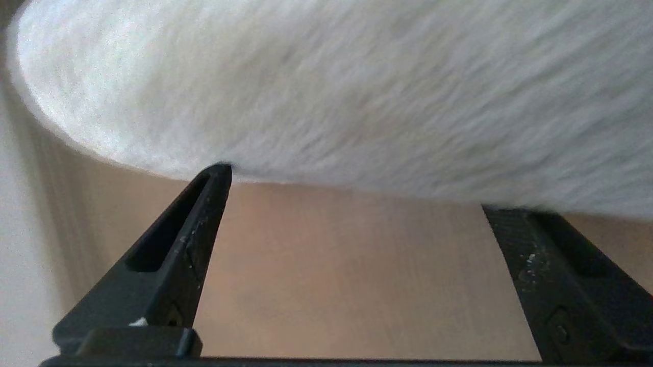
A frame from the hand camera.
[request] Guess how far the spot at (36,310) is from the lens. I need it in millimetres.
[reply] 452mm
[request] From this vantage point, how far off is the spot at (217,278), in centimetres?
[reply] 29.9cm
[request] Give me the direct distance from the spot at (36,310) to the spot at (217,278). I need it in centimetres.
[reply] 35.0cm
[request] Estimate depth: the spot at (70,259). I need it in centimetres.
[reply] 47.9cm
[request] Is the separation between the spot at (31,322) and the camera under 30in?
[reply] yes
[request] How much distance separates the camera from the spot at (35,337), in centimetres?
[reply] 44.9cm
